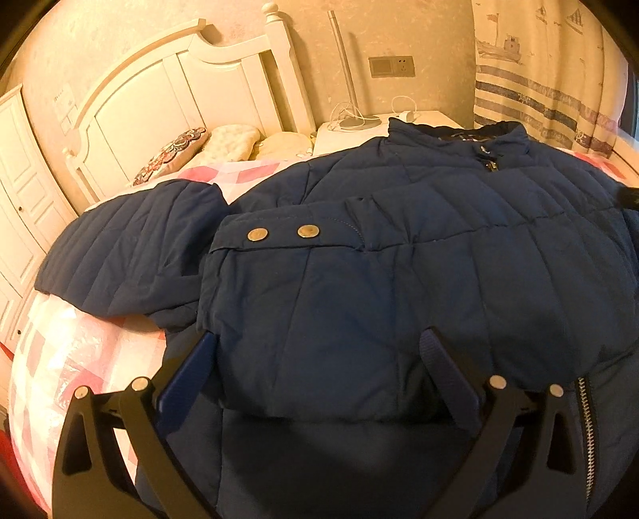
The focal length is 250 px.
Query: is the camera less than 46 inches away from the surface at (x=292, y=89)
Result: yep
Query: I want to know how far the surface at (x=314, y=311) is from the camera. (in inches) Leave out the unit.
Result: 4.6
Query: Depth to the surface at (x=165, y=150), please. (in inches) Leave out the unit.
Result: 26.0
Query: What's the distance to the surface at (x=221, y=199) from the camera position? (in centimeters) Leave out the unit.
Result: 21.1
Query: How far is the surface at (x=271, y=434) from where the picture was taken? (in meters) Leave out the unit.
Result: 0.094
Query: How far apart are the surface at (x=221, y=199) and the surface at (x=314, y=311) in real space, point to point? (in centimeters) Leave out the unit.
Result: 15.3
